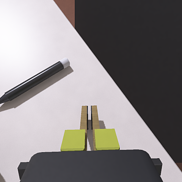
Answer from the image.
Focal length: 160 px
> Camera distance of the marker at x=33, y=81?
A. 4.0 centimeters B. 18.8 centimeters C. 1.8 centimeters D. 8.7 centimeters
B.
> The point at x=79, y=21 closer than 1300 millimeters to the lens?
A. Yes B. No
A.
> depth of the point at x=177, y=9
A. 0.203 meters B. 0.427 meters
B.
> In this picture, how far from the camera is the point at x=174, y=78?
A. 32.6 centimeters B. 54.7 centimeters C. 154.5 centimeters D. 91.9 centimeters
B.
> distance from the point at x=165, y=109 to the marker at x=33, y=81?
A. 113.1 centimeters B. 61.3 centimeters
B.
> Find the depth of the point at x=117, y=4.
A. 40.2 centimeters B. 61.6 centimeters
B.
